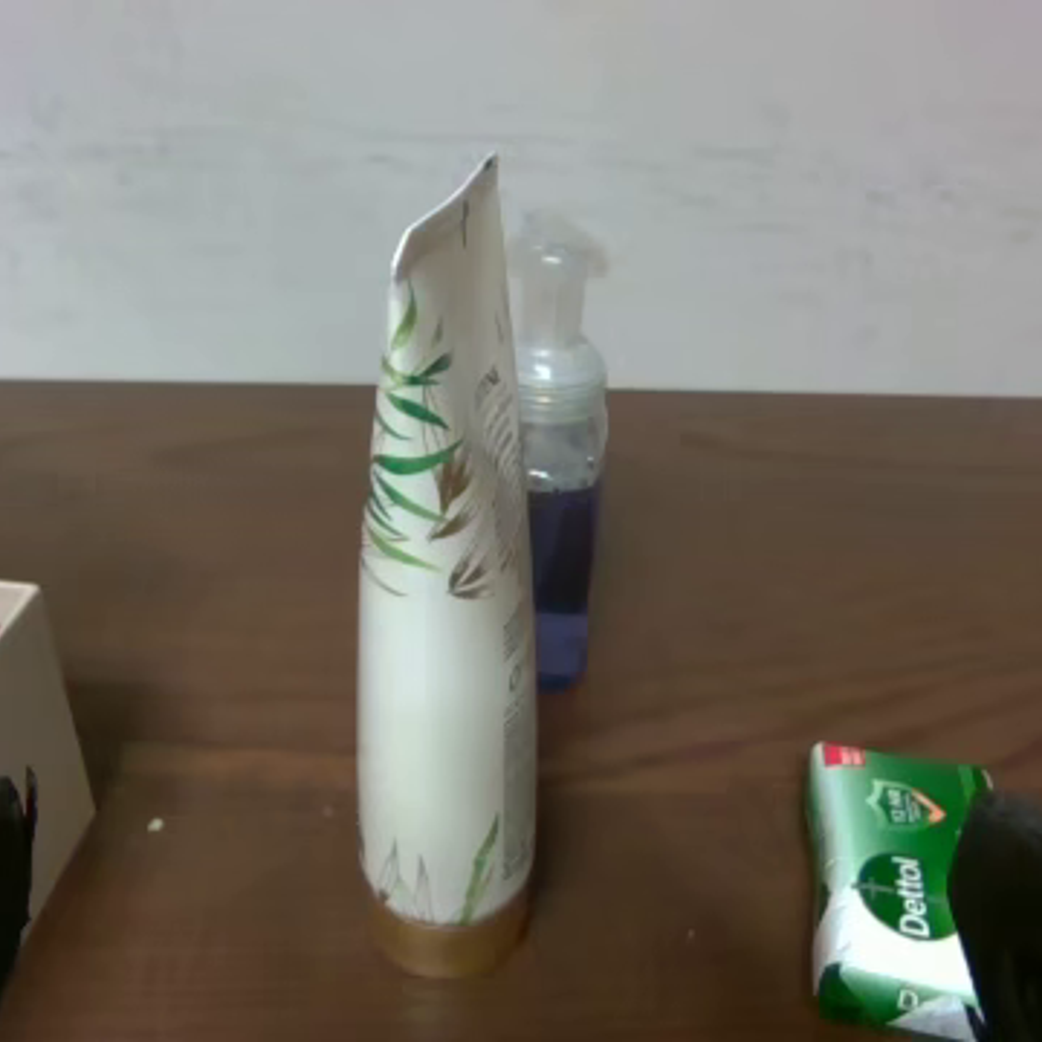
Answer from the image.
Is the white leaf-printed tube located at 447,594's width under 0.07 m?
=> yes
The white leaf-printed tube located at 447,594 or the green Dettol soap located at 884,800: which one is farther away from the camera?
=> the green Dettol soap
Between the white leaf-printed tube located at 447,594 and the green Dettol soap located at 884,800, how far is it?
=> 17.5 cm
